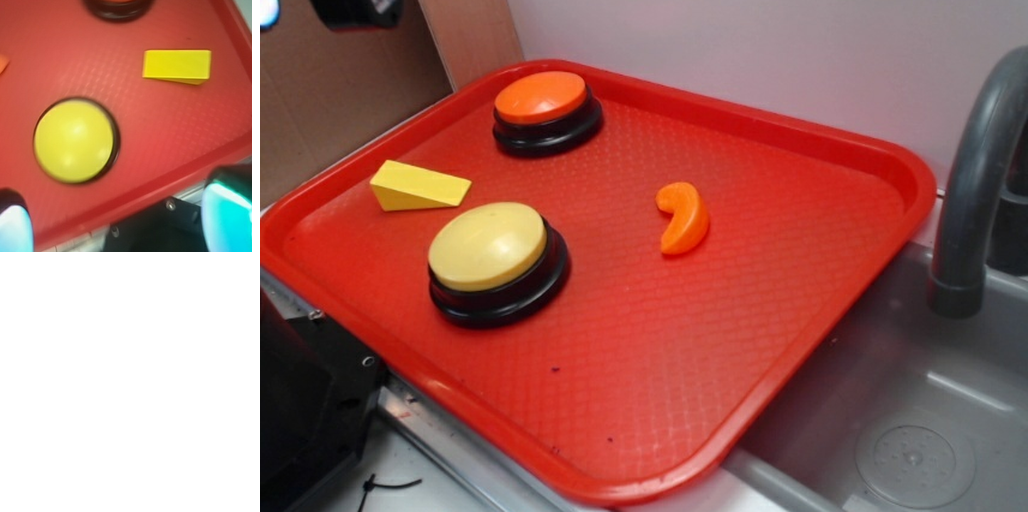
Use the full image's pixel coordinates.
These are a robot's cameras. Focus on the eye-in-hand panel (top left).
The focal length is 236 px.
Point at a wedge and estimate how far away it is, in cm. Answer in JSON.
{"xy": [178, 65], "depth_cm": 24.1}
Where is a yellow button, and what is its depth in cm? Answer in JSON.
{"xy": [75, 141], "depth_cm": 21.1}
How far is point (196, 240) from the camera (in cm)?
21.8
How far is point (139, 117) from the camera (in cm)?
25.1
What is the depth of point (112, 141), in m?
0.220
